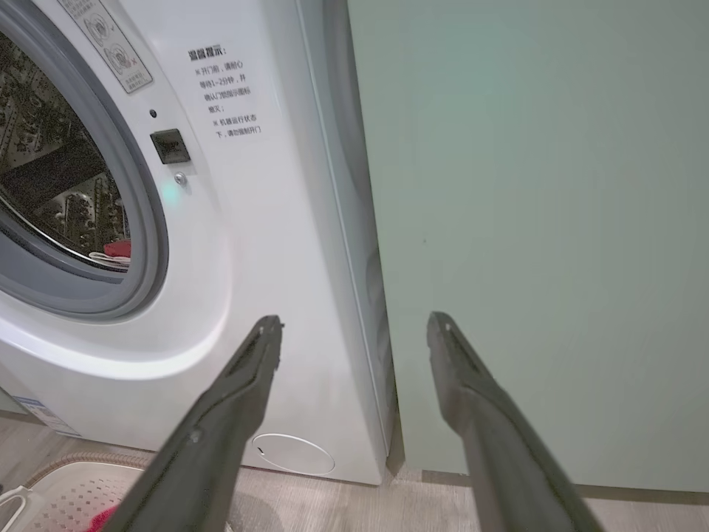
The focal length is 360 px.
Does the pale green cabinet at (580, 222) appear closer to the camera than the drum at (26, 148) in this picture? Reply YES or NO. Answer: YES
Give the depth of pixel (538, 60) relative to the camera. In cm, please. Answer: I'd say 16.4 cm.
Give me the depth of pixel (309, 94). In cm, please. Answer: Pixel (309, 94) sits about 19.8 cm away.
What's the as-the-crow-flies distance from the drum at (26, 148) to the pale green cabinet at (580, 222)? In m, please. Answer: 0.702 m or so.
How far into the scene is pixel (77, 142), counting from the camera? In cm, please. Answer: That's 57.0 cm.
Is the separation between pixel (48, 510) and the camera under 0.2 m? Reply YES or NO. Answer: NO
